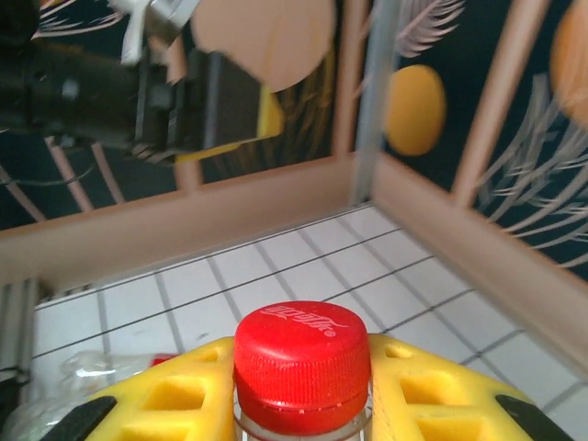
The segment joining the surface at (355, 64) and the red-capped bottle at (302, 353) has a length of 75.8 centimeters.
The segment joining the surface at (295, 320) and the surface at (383, 258) has a length of 66.5 centimeters.
The segment joining the surface at (543, 93) and the surface at (261, 352) has a length of 59.7 centimeters.
The segment joining the surface at (540, 397) and the surface at (163, 264) has a length of 64.5 centimeters.
The red-capped bottle at (302, 353) appears at a camera distance of 6.8 centimeters.
The image puts the surface at (163, 264) at a depth of 69.5 centimeters.
From the viewpoint of this photo, the surface at (540, 397) is 49.9 centimeters away.
